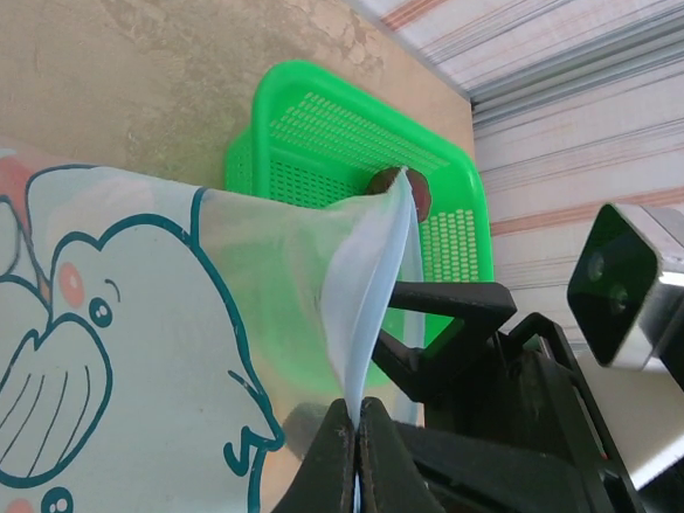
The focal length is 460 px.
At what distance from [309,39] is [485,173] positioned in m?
0.495

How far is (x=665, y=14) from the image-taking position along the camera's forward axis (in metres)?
0.685

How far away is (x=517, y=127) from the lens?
2.826 ft

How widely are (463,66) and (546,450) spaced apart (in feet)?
2.617

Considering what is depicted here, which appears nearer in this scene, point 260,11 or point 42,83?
point 42,83

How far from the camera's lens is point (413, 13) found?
2.227ft

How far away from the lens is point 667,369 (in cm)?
12.8

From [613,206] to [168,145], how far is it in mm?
336

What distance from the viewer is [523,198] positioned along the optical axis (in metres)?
0.839

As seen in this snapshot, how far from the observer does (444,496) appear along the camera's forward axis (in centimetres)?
12.0

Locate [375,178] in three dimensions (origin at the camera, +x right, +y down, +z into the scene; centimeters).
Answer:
(4.0, -9.3, 54.5)

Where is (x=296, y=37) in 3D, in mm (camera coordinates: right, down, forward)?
(-51, -245, 512)

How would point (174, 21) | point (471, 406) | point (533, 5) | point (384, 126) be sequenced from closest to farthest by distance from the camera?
point (471, 406)
point (174, 21)
point (384, 126)
point (533, 5)

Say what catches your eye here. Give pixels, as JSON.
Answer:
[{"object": "zip-top bag", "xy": [119, 324]}]

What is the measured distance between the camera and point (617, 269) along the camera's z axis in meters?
0.135

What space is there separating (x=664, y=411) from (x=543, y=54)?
31.41 inches

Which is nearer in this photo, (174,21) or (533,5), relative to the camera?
(174,21)

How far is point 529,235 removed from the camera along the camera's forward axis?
2.705 ft
